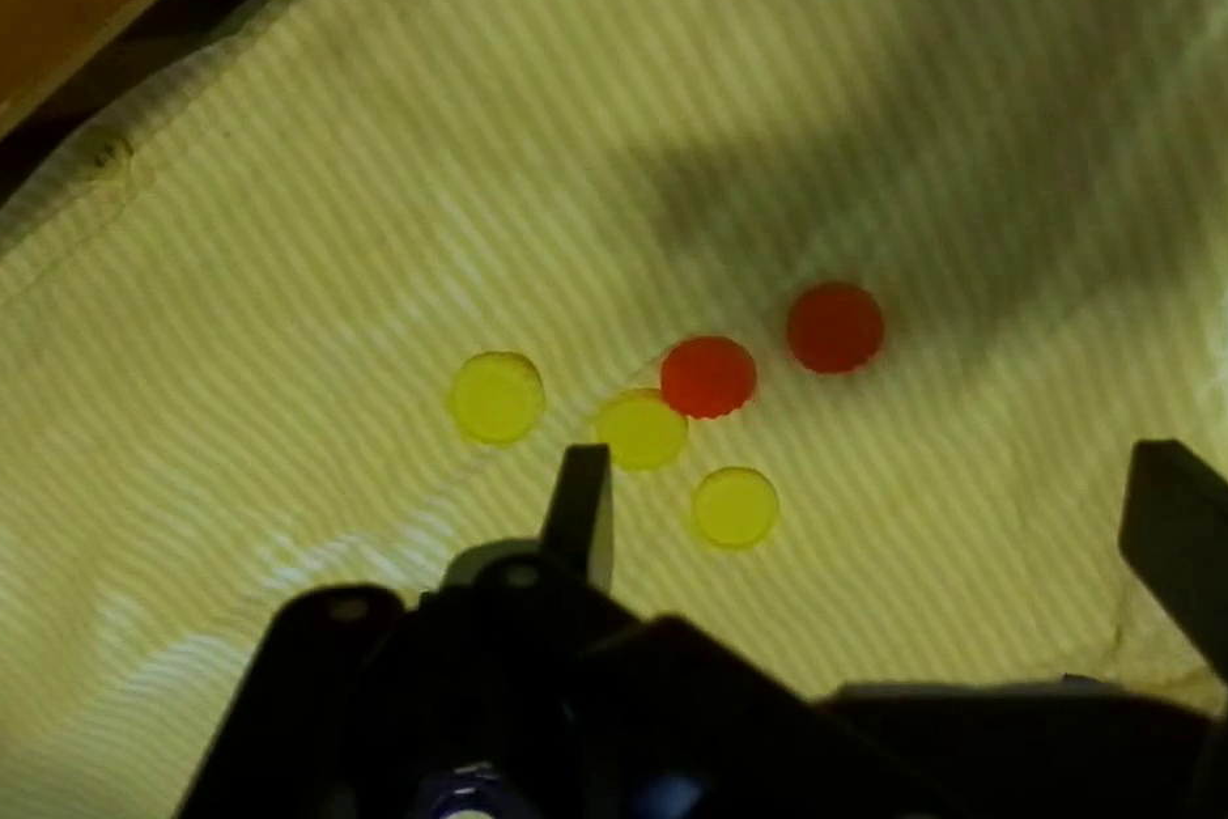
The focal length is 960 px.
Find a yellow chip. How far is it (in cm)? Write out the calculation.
Pixel: (496, 402)
Endpoints: (449, 398), (544, 398)
Size in the image = 544 - 449 = 95 px
True size ≈ 3.3 cm
Distance from the camera = focal length × true size / size in the image = 960 × 3.3 / 95 = 33.3 cm
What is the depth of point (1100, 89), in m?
0.270
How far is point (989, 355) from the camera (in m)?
0.316
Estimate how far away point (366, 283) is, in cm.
31.6
